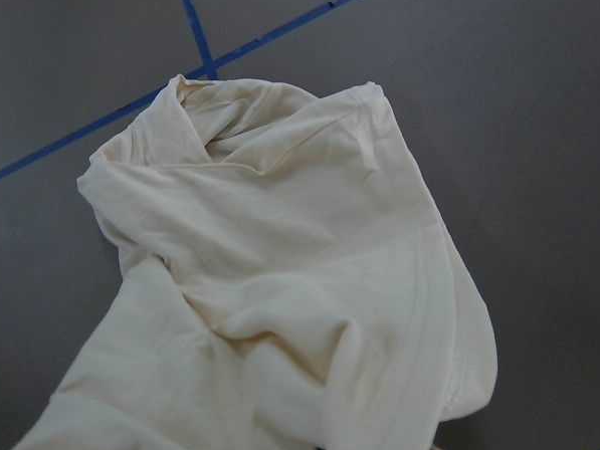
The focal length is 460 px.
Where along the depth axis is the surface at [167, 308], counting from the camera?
12.8 in
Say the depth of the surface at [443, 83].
14.3 in
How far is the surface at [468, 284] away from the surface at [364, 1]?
10.4 in
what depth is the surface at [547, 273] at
12.1 in
